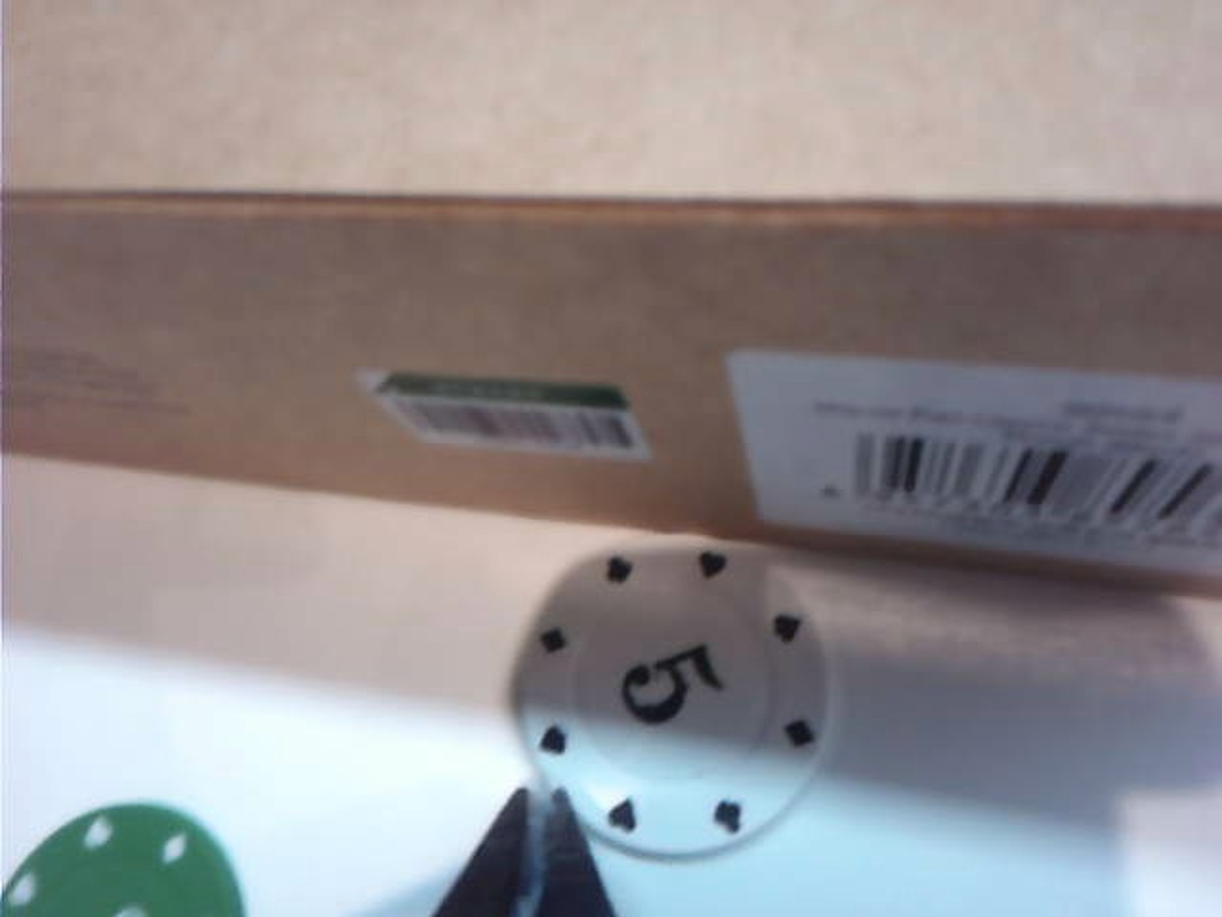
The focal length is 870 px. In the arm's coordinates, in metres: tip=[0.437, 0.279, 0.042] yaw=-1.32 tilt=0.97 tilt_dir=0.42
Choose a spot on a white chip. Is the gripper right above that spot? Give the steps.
White chip: pixel (669, 698)
Spot straight below the gripper: (570, 798)
Error right in the picture ~ 0.011 m
Error up in the picture ~ 0.012 m
Picture right, in the arm's axes = (cos(yaw), sin(yaw)) = (cos(-1.32), sin(-1.32)) = (0.248, -0.969)
Picture up, in the arm's axes = (-sin(yaw), cos(yaw)) = (0.969, 0.248)
Move = error right * picture right + error up * picture up = 0.011 * (0.248, -0.969) + 0.012 * (0.969, 0.248) = (0.014, -0.008) m
Goal = tip + move = (0.437, 0.279) + (0.014, -0.008) = (0.451, 0.271) m
Distance to move = sqrt(0.014**2 + (-0.008)**2) = 0.016 m
Lined up (within 0.02 m)? 0.016 < 0.02, so yes
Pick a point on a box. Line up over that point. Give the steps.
Box: pixel (573, 363)
Spot straight below the gripper: (570, 798)
Error right in the picture ~ 0.012 m
Error up in the picture ~ 0.033 m
Picture right, in the arm's axes = (cos(yaw), sin(yaw)) = (cos(-1.32), sin(-1.32)) = (0.248, -0.969)
Picture up, in the arm's axes = (-sin(yaw), cos(yaw)) = (0.969, 0.248)
Move = error right * picture right + error up * picture up = 0.012 * (0.248, -0.969) + 0.033 * (0.969, 0.248) = (0.035, -0.003) m
Goal = tip + move = (0.437, 0.279) + (0.035, -0.003) = (0.472, 0.276) m
Distance to move = sqrt(0.035**2 + (-0.003)**2) = 0.035 m
Lined up to begin with (within 0.02 m)? 0.035 >= 0.02, so no
